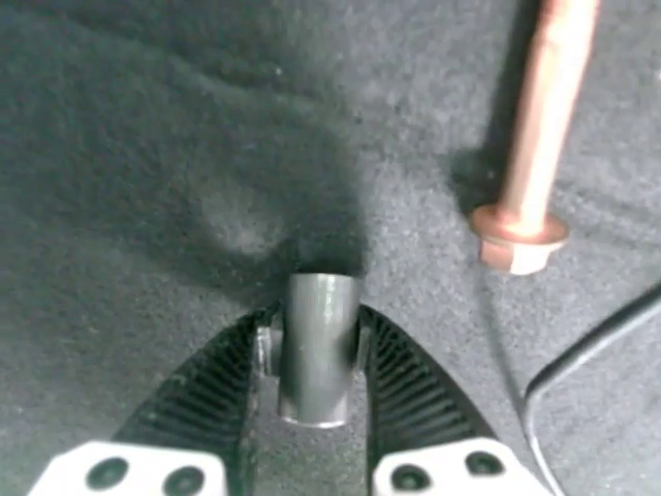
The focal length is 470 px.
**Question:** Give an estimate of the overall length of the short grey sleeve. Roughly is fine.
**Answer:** 4 cm

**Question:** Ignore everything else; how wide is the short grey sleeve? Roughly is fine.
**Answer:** 2 cm

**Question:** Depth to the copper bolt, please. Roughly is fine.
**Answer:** 11 cm

